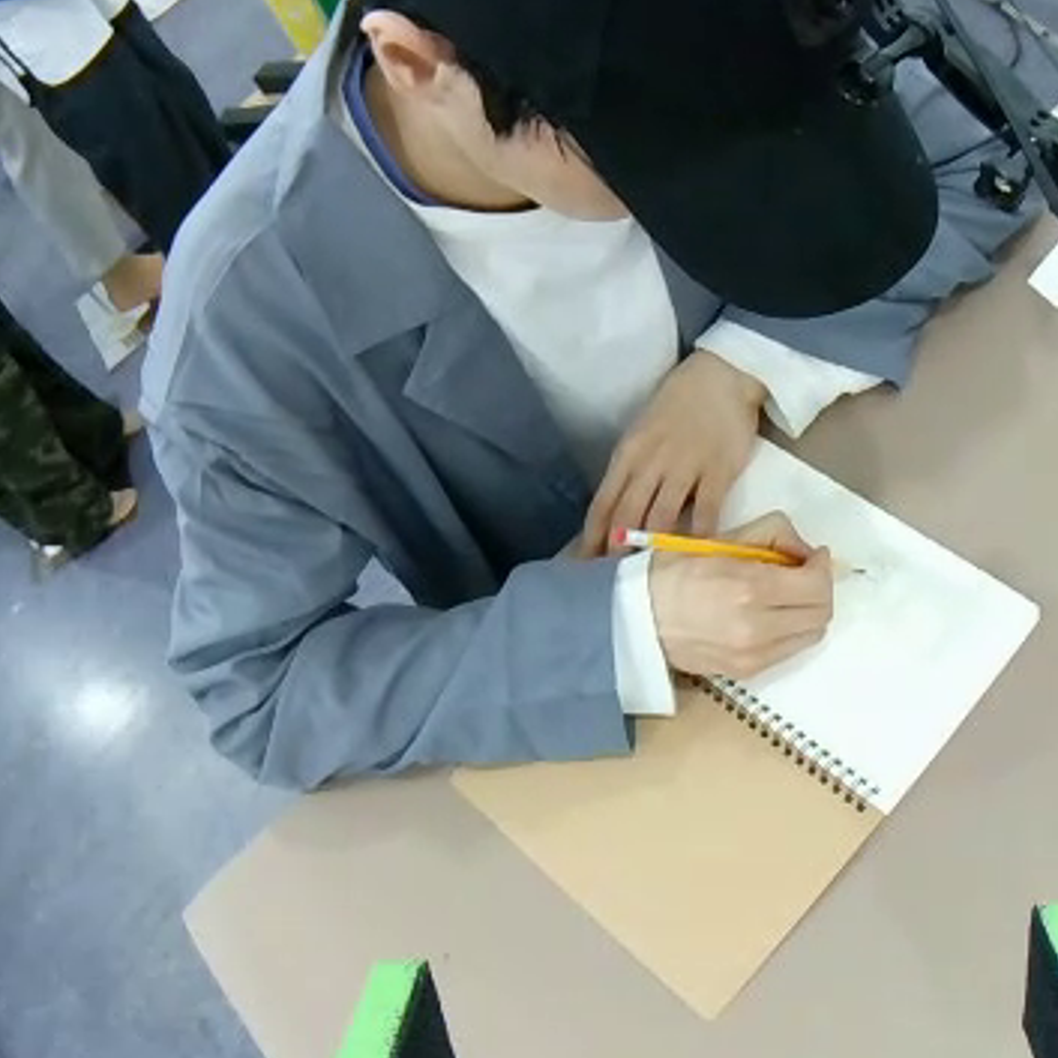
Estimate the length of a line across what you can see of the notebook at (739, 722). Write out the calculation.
Actual size ≈ 27.7 cm
Endpoints: (579, 903), (910, 531)
Size in the image = √((910 - 579)² + (903 - 531)²) = 498 px
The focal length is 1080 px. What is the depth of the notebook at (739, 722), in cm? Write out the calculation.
Depth = focal length · actual size / size in the image = 1080 · 27.7 / 498 = 60.1 cm
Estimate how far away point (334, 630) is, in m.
0.596
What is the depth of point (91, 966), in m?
1.624
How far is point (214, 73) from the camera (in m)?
2.653
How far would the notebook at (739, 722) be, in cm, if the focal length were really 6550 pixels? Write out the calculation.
Depth = focal length · actual size / size in the image = 6550 · 27.7 / 498 = 364.3 cm
